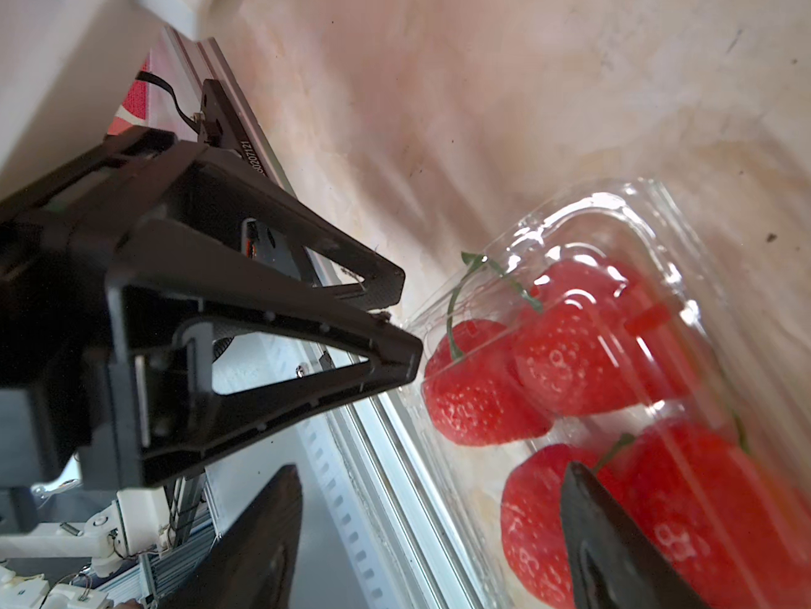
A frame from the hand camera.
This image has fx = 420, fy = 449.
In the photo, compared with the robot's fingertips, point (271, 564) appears lower.
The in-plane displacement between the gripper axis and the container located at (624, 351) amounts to 5.0 cm right and 2.2 cm up.
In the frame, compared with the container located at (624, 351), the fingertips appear lower.
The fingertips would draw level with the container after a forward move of 2.1 cm.
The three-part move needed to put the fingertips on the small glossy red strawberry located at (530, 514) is 2.8 cm right, 2.1 cm down and 1.0 cm forward.
